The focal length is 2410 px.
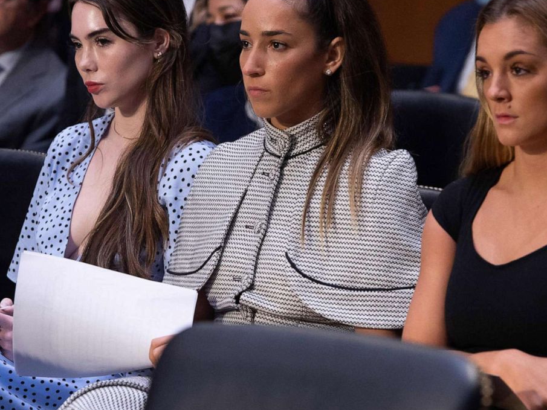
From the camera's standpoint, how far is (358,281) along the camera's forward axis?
13.8ft

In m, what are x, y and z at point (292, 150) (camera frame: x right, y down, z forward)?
(0.04, -0.10, 4.56)

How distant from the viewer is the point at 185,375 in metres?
2.75

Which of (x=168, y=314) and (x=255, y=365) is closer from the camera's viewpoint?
(x=255, y=365)

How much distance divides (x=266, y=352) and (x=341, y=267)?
5.04 ft

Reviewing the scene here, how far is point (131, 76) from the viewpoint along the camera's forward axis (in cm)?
508

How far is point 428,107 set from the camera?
601 centimetres

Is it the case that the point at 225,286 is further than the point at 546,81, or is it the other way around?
the point at 225,286

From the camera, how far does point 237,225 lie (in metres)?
4.55

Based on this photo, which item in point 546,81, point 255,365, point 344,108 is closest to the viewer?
point 255,365

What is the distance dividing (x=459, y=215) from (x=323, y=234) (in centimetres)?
36

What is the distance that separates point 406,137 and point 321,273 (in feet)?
5.77

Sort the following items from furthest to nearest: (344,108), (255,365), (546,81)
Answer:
(344,108) → (546,81) → (255,365)

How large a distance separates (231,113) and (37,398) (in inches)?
78.5

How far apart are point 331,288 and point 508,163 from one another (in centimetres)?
39

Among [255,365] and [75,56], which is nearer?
[255,365]

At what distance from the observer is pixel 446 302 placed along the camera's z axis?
3.91m

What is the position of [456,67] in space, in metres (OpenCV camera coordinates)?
(0.61, -0.46, 8.02)

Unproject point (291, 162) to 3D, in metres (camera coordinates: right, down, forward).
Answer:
(0.03, -0.08, 4.55)

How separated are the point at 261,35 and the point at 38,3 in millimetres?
4068

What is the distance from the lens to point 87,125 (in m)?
5.45

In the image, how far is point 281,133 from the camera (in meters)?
4.57

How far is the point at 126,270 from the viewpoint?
4.80 meters
